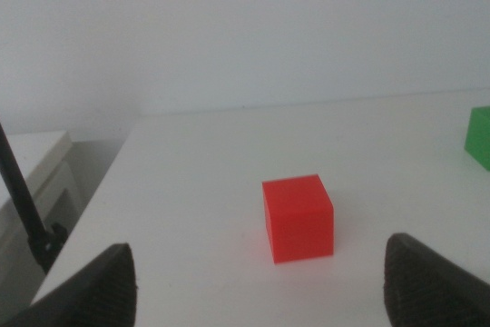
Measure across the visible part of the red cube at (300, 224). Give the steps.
Actual size: about 7.1 cm
Edges: (294, 177), (305, 259)
Size in pixels = sqrt((305 - 294)^2 + (259 - 177)^2) = 83 px
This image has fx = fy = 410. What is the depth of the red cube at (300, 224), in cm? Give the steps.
Depth = focal length * actual size / size in pixels = 410 * 7.1 / 83 = 35.1 cm
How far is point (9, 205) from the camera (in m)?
0.479
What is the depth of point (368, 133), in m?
0.539
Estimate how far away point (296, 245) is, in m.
0.338
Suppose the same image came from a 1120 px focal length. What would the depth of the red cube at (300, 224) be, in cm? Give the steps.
Depth = focal length * actual size / size in pixels = 1120 * 7.1 / 83 = 95.8 cm
